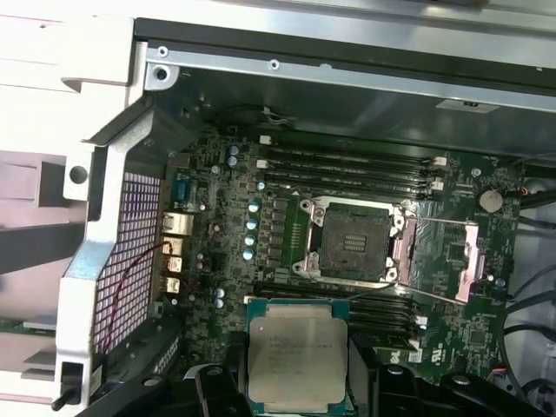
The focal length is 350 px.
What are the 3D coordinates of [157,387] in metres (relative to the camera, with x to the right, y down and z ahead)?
(-0.034, 0.050, 0.099)

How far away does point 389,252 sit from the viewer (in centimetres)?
30.3

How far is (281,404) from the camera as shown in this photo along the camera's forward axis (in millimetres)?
151

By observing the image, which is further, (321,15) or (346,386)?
(321,15)

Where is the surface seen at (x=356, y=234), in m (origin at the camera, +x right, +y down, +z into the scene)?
(0.071, 0.019, 0.304)

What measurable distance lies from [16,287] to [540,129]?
0.440 metres

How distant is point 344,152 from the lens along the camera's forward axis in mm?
303

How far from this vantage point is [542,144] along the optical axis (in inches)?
9.98

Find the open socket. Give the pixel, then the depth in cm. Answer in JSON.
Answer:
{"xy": [352, 239], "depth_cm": 30.4}

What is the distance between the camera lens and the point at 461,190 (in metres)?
0.305

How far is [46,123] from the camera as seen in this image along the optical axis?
1.046 ft

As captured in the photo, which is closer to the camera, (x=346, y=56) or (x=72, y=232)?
(x=346, y=56)

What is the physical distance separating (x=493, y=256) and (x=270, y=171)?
215mm

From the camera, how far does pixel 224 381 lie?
0.103m

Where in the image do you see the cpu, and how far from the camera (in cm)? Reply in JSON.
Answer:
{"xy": [297, 356], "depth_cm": 15.0}

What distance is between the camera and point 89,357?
157 millimetres

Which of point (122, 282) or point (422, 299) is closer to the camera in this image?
point (122, 282)

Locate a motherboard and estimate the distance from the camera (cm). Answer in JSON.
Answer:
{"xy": [261, 218], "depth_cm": 30.6}

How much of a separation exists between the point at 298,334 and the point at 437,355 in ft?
0.736

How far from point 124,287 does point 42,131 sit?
0.200m
